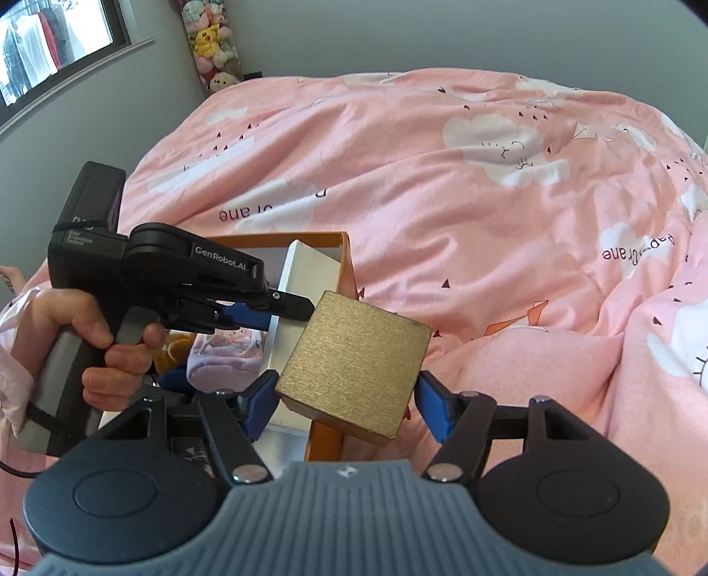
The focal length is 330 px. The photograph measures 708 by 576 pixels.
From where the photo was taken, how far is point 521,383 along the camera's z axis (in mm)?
200

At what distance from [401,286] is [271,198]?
222 mm

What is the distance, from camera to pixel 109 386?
0.494 ft

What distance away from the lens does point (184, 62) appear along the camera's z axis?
4.560 feet

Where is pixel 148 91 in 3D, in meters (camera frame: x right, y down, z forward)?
(-1.045, -1.082, 1.246)

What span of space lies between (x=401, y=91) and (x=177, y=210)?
0.390 m

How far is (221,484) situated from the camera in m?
0.052

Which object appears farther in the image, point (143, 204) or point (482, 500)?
point (143, 204)

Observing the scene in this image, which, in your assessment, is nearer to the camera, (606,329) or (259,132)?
(606,329)

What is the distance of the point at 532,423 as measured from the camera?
69 millimetres

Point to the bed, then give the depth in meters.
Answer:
(443, 178), 0.371 meters

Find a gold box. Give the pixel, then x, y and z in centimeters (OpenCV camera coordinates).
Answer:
[359, 363], at (0.4, 2.4, 12.4)

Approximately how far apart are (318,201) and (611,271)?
1.285 feet

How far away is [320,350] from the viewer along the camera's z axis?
0.126m

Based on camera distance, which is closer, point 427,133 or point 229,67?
point 427,133

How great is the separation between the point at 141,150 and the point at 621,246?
189.1 cm

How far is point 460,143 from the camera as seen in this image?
420 millimetres

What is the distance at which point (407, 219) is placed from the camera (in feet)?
1.165

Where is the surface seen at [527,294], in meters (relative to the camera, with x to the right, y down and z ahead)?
(0.191, -0.004, 0.317)
